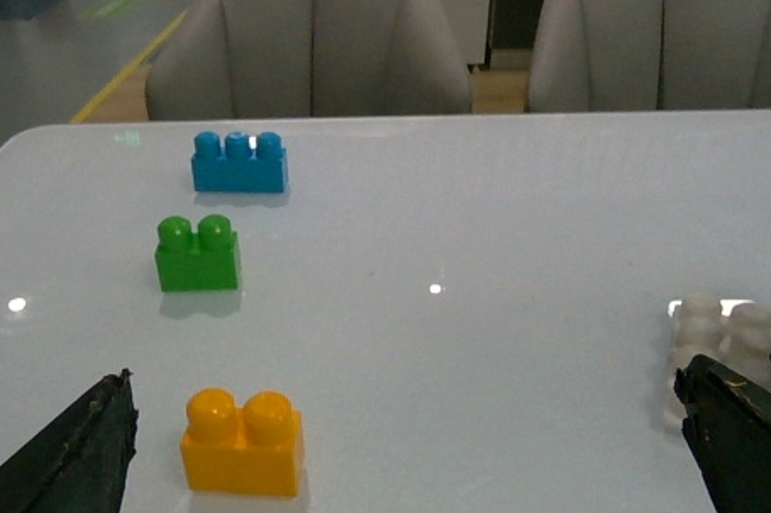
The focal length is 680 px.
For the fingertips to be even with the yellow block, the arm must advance 7.1 inches.
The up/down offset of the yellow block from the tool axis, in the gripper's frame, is 8.6 inches down.
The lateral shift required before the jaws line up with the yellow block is 2.2 inches left.
